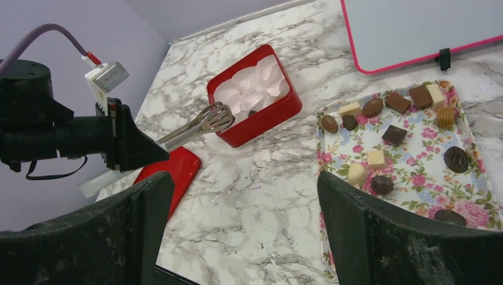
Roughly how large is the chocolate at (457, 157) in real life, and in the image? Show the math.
Actual span ≈ 3.1 cm
Opposite edges: (451, 170), (462, 149)
Apparent span = √((462 - 451)² + (170 - 149)²) = 24 px
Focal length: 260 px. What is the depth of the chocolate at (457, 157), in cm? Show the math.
Depth = focal length × actual span / apparent span = 260 × 3.1 / 24 = 33.6 cm
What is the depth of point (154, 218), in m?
0.12
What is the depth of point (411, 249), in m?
0.06
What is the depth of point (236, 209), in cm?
49.9
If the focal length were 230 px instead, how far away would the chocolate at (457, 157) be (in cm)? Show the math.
Depth = focal length × actual span / apparent span = 230 × 3.1 / 24 = 29.7 cm
